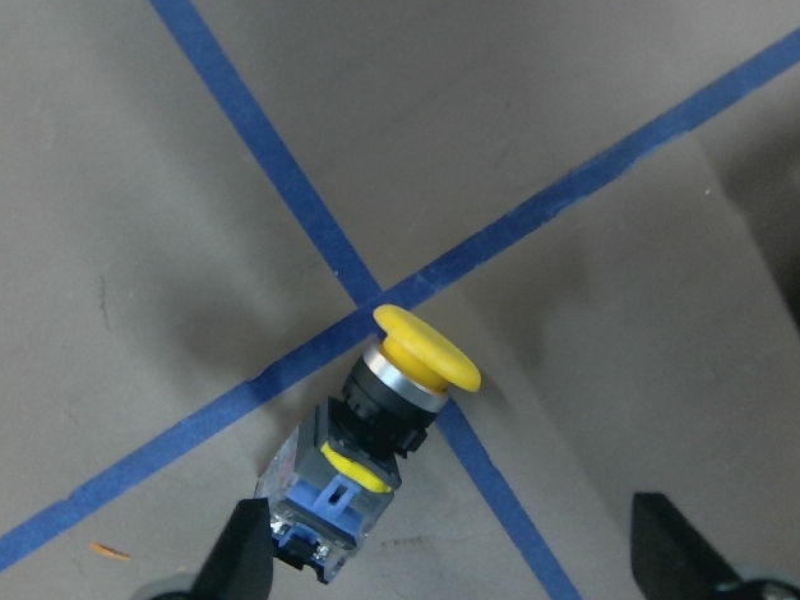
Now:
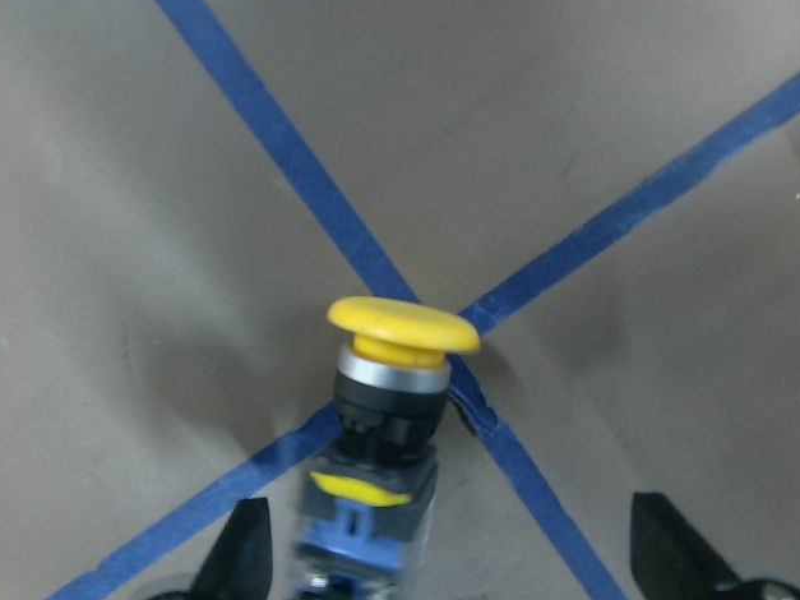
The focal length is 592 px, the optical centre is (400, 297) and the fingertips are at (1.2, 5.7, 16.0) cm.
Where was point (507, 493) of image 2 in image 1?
[441, 444]
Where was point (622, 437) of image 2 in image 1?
[546, 399]
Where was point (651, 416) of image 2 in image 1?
[573, 382]
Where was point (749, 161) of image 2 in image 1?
[664, 159]
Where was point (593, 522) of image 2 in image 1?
[519, 476]
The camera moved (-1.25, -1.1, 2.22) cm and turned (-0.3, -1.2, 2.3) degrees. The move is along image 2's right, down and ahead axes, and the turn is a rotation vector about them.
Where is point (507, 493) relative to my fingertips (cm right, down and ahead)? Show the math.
Same point in image 1: (441, 444)
Lens distortion: small
Without the rotation = (441, 444) rotated by (0.3, 1.2, -2.3) degrees = (459, 439)
Disparity in y = 439 - 493 = -54 px
Pixels from centre = 439 - 297 = 142 px
Depth = (focal length * move down - pixels from centre * move ahead) / disparity = (592 * (-1.1) - 142 * 2.22) / (-54) = (-651.2 - 315.24) / (-54) = -966.44 / (-54) = 17.9 cm
Right of the camera = (x - centre x) * depth / focal length = (507 - 400) * 17.9 / 592 = 3.2 cm
Down from the camera = (y - centre y) * depth / focal length = (493 - 297) * 17.9 / 592 = 5.9 cm
From the fingertips = (right, down, depth) - fingertips = (3.2, 5.9, 17.9) - (1.2, 5.7, 16.0) = (2.0, 0.2, 1.9) cm
Would the fingertips close on that exact spot? no
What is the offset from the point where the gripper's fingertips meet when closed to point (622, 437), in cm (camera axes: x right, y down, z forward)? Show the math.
Same point in image 1: (546, 399)
Lens distortion: small
Without the rotation = (546, 399) rotated by (0.3, 1.2, -2.3) degrees = (563, 390)
Disparity in x = 563 - 622 = -59 px
Pixels from centre = 563 - 400 = 163 px
Depth = (focal length * move right - pixels from centre * move ahead) / disparity = (592 * (-1.25) - 163 * 2.22) / (-59) = (-740 - 361.86) / (-59) = -1101.86 / (-59) = 18.7 cm
Right of the camera = (x - centre x) * depth / focal length = (622 - 400) * 18.7 / 592 = 7.0 cm
Down from the camera = (y - centre y) * depth / focal length = (437 - 297) * 18.7 / 592 = 4.4 cm
From the fingertips = (right, down, depth) - fingertips = (7.0, 4.4, 18.7) - (1.2, 5.7, 16.0) = (5.8, -1.3, 2.7) cm
Would the fingertips close on that exact spot? no
